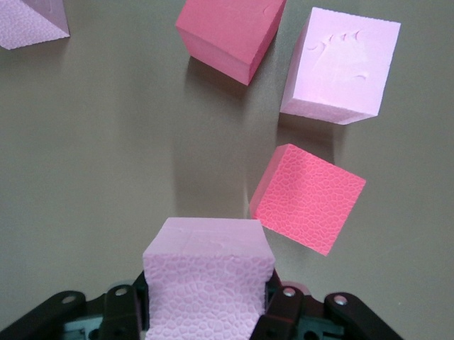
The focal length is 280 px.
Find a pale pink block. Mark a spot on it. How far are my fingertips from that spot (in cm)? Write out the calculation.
Where the fingertips would meet: at (212, 276), depth ≈ 16.4 cm
Pale pink block: at (208, 267), depth ≈ 12.4 cm
Forward = object depth − fingertip depth = 12.4 − 16.4 = -4.0 cm
Right of the fingertips ≈ 0.1 cm
Down from the fingertips ≈ -1.9 cm
Straight-line distance = √(forward² + right² + down²) = √((-4.0)² + 0.1² + (-1.9)²) = 4.4 cm
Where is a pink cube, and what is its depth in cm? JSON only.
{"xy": [29, 21], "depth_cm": 21.7}
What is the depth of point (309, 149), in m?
0.248
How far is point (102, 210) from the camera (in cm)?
25.9
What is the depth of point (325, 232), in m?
0.191
